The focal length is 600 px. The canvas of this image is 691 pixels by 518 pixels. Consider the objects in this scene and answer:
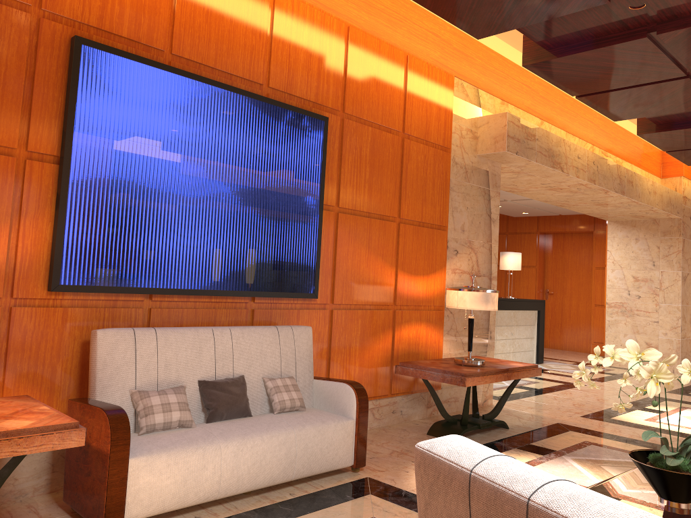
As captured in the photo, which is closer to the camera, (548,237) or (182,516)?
(182,516)

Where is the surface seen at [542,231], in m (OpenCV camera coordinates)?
(4.58, -0.08, 13.87)

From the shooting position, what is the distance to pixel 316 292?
184 inches

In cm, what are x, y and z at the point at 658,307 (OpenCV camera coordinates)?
(564, 131, 1078)

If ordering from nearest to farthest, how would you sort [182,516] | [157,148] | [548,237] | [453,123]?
[182,516] → [157,148] → [453,123] → [548,237]

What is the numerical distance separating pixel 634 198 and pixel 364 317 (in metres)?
5.80

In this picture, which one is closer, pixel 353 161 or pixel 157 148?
pixel 157 148

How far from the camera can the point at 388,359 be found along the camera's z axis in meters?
5.37

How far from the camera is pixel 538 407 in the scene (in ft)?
21.9

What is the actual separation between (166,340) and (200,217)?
2.81 ft

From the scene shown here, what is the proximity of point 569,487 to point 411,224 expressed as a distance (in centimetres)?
475

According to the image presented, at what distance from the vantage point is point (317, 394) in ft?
14.0

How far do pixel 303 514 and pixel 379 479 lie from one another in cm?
79

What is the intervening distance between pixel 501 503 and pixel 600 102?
6009 mm

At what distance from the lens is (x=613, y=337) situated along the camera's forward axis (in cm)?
1128

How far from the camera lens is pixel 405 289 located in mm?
5558

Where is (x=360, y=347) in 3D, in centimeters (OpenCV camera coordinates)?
(13, 96, 511)

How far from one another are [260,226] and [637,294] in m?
9.10

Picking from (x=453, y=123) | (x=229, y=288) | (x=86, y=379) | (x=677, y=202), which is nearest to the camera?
(x=86, y=379)

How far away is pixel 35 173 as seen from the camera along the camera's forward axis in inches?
129

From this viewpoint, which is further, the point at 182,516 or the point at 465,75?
the point at 465,75

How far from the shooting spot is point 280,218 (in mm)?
4437

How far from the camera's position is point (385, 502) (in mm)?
3507
